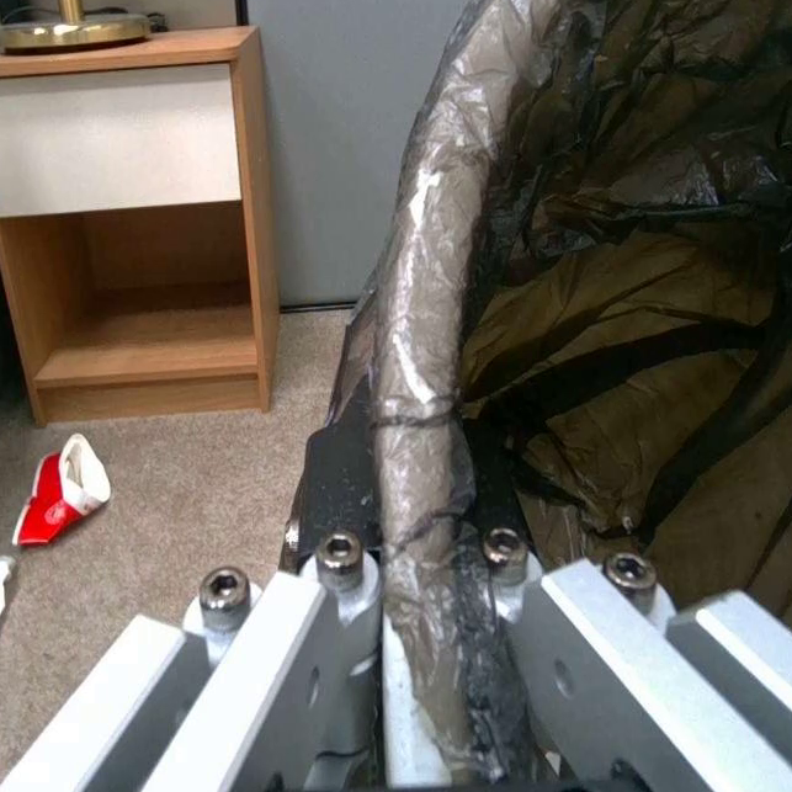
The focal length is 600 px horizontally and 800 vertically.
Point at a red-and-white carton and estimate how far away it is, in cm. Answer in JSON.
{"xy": [60, 493], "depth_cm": 84.3}
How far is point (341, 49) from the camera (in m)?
1.098
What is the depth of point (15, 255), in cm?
90.8
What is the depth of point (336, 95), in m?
1.127
